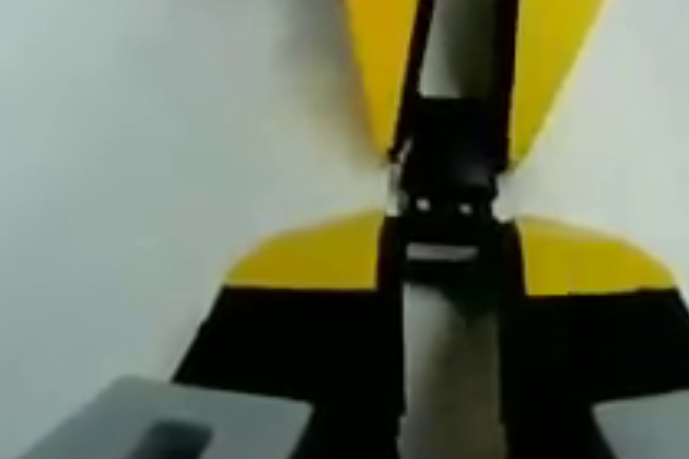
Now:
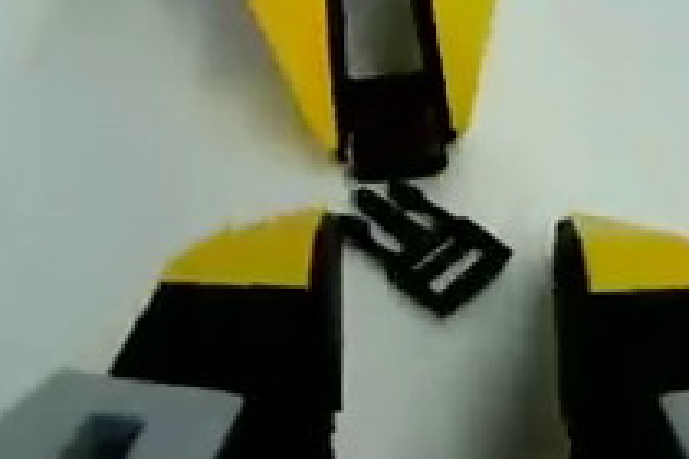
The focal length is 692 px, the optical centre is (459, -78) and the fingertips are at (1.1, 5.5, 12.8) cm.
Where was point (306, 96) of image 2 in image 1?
[375, 96]
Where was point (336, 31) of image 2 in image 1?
[419, 34]
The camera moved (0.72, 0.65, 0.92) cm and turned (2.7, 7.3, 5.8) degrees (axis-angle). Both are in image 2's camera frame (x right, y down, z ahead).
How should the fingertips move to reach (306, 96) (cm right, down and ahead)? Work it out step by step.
Match in image 1: (375, 96)
Lens distortion: too large to triangulate
Estimated depth ≈ 15.4 cm
Right of the camera ≈ -3.5 cm
Down from the camera ≈ 4.0 cm
From the fingertips = (right, down, depth) − fingertips = (-3.5, 4.0, 15.4) − (1.1, 5.5, 12.8) = (-4.6, -1.5, 2.6) cm
Would the fingertips close on that exact spot? no
